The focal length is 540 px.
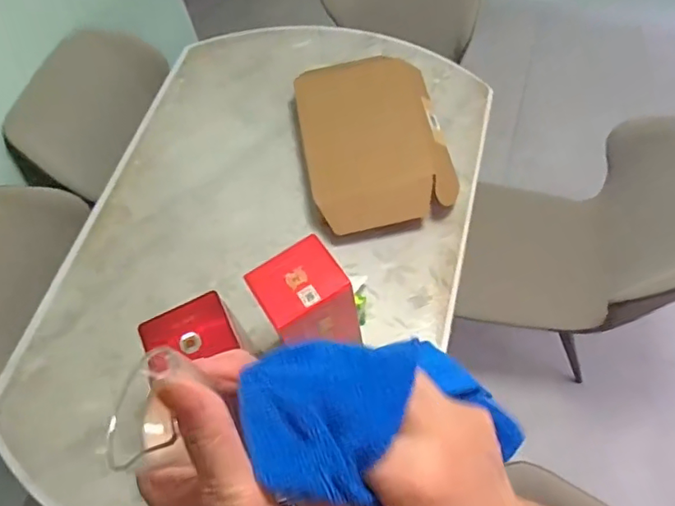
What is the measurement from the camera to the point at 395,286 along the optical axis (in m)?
1.05

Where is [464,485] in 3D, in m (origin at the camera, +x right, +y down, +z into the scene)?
(0.053, 0.098, 0.225)

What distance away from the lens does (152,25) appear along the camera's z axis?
5.136 ft

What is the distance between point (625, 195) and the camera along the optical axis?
117.0 centimetres

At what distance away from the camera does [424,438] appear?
0.740 feet

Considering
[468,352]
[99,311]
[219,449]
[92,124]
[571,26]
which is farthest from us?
[571,26]

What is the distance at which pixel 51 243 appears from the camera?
3.951ft

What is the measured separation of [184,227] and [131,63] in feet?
1.39

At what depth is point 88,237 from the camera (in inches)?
45.99

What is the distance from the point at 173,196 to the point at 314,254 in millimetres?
551

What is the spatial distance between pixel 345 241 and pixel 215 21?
1.84 m

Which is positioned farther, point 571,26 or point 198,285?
point 571,26

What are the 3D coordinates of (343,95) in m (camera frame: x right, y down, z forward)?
(0.013, -0.336, 1.153)

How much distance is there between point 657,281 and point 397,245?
58.2 centimetres

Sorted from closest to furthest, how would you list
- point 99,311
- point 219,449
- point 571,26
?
point 219,449 → point 99,311 → point 571,26

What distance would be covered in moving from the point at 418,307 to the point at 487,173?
4.500 feet

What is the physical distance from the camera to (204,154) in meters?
1.26

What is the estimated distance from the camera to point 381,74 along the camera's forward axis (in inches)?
46.89

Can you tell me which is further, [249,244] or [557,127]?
[557,127]

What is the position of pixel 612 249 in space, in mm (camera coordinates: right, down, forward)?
(640, -9, 1236)

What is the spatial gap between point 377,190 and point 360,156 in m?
0.08

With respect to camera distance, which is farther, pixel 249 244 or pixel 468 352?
pixel 468 352

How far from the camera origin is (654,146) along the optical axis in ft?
3.49
